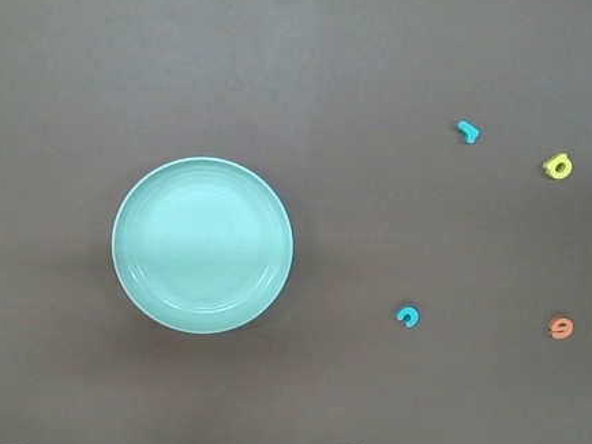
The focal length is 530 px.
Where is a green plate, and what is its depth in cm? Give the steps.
Pixel: (203, 234)
Endpoints: (112, 245), (292, 245)
Apparent size = 292 − 112 = 180 px
Physical size ≈ 19.7 cm
Distance from the camera = focal length × physical size / apparent size = 530 × 19.7 / 180 = 58.0 cm
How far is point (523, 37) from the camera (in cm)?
55.0
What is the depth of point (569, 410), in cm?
65.9
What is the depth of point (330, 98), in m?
0.564
